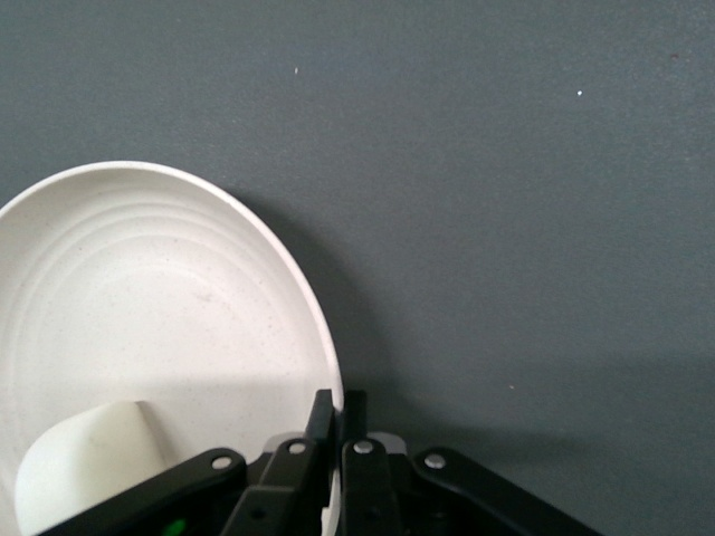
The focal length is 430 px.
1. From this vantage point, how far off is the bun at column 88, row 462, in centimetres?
15.8 cm
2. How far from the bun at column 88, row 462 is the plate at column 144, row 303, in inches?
2.5 in
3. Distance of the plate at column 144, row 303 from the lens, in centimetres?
18.4 cm
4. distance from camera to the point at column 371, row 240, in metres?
0.171 m
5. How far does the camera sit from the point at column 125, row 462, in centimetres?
16.6 cm
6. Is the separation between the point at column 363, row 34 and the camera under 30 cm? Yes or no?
yes
